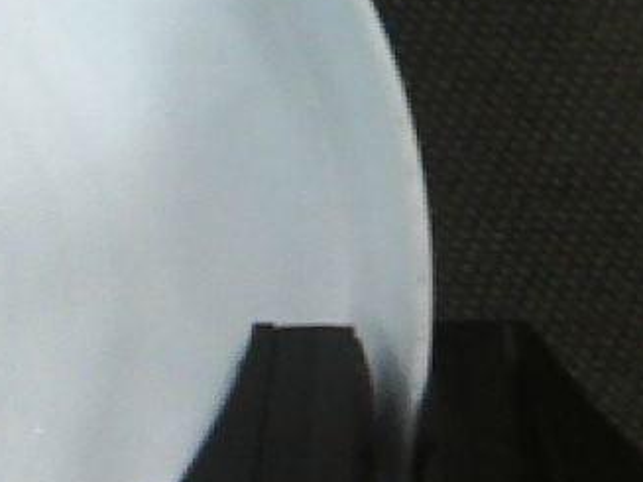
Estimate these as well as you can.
[request] Estimate the distance from the camera to point (350,321).
[A] 24 cm
[B] 12 cm
[C] 47 cm
[D] 6 cm
[reply] [B] 12 cm
[request] Estimate the distance from the camera to point (213,315).
[A] 52 cm
[B] 6 cm
[C] 26 cm
[D] 13 cm
[reply] [D] 13 cm
[request] Estimate the distance from the camera to point (146,376).
[A] 23 cm
[B] 13 cm
[reply] [B] 13 cm
[request] Estimate the distance from the camera to point (299,394).
[A] 15 cm
[B] 10 cm
[reply] [B] 10 cm
[request] Estimate the distance from the camera to point (189,412).
[A] 6 cm
[B] 13 cm
[reply] [B] 13 cm
